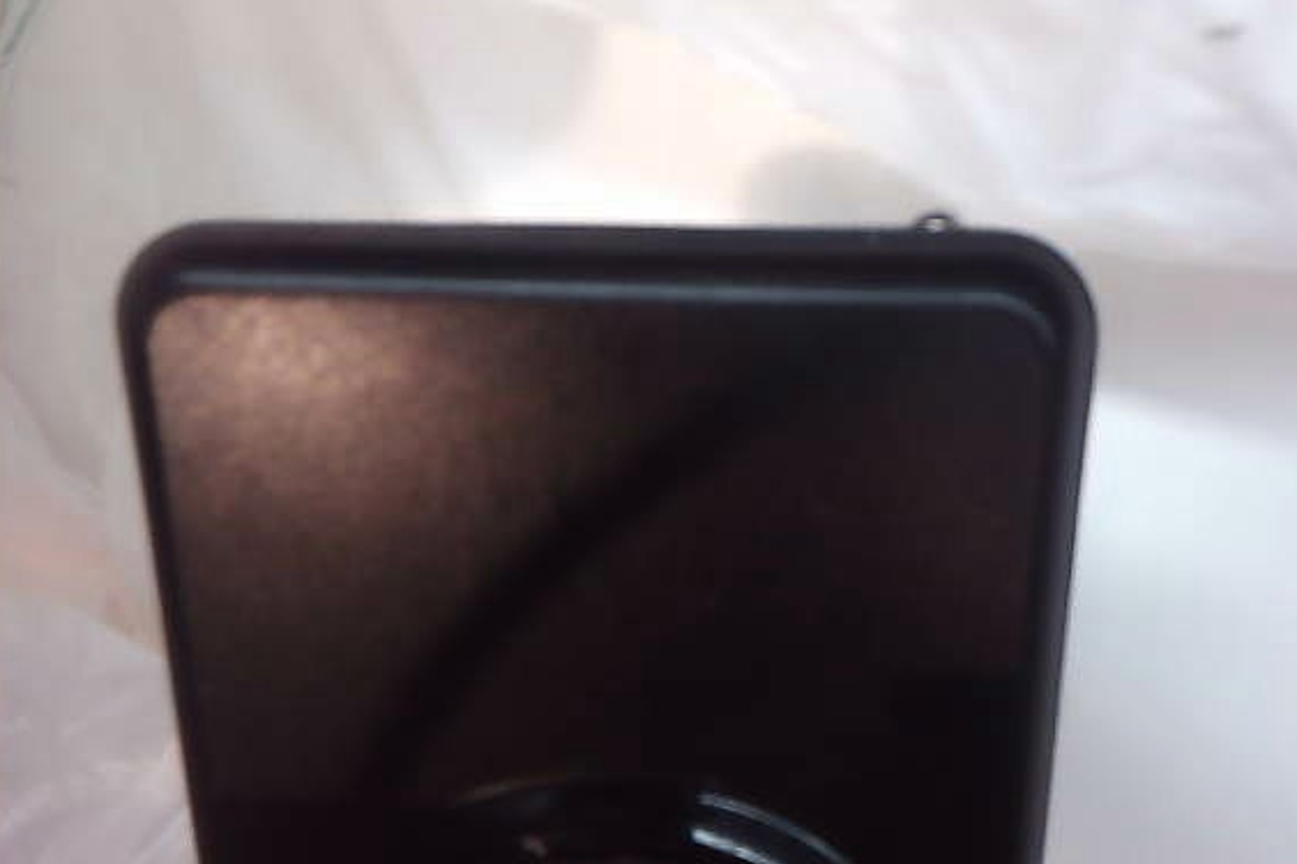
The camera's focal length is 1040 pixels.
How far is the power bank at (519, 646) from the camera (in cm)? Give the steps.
Real size ~ 7.0 cm
Edges: (170, 644), (1061, 651)
Apparent size = sqrt((1061 - 170)**2 + (651 - 644)**2) = 891 px
Distance from the camera = focal length * real size / apparent size = 1040 * 7.0 / 891 = 8.2 cm
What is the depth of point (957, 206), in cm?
15.6
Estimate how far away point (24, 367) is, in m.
0.26
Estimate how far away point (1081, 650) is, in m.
0.16
